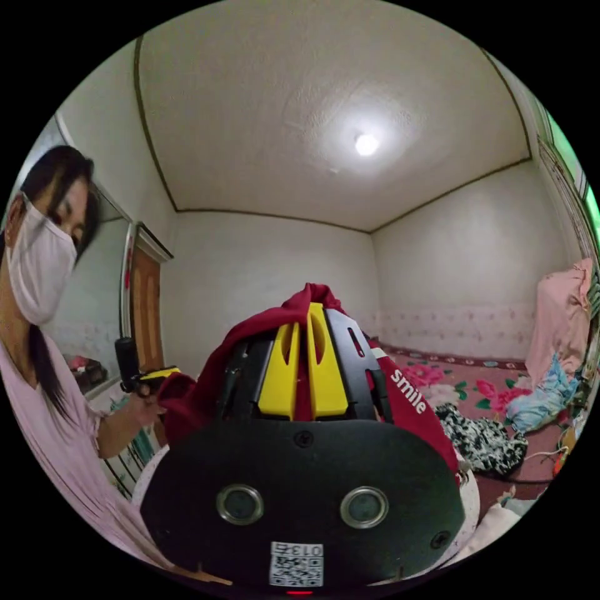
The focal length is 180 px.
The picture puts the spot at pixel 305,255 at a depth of 2.72 m.
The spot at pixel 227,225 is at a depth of 2.37 m.
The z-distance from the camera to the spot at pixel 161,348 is 1.90 m.
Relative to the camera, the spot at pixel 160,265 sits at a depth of 2.01 m.
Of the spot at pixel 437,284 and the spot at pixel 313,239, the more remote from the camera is the spot at pixel 313,239.
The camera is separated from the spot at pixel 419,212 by 2.17 m.
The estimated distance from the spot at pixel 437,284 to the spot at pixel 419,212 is 1.16 m.
